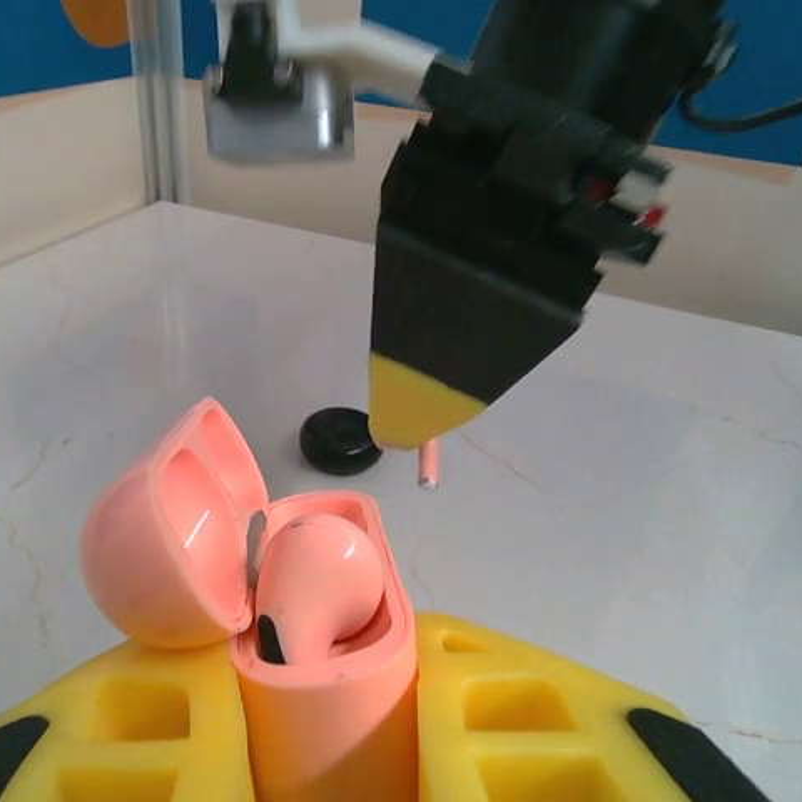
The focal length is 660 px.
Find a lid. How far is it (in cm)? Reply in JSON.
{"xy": [166, 530], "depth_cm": 6.4}
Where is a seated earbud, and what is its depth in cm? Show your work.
Position in the image: (321, 568)
Endpoints: (256, 589), (383, 589)
Size in pixels = 383 - 256 = 127 px
True size ~ 1.4 cm
Distance from the camera = focal length * true size / size in pixels = 660 * 1.4 / 127 = 7.3 cm
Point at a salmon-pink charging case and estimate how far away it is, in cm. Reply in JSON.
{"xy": [333, 722], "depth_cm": 6.5}
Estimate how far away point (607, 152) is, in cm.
14.5
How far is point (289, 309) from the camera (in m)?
0.55
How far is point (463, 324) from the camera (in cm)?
17.4
